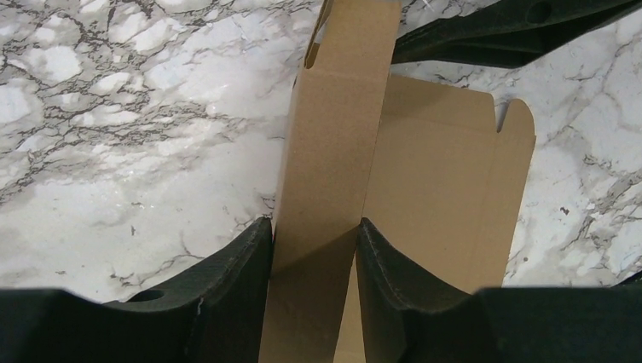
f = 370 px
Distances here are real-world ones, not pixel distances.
est. distance the spot at (219,312) to the spot at (92,12): 24.3cm.
est. distance the spot at (3,66) to the spot at (348,156): 23.9cm.
est. distance the spot at (540,34) to the spot at (454,107): 10.5cm.
the spot at (348,156) depth estimate: 12.9cm.
the spot at (92,12) depth: 23.4cm.
the spot at (3,66) depth from viewpoint: 23.2cm.
the spot at (454,107)/the spot at (219,312) farther from lens: The spot at (454,107).
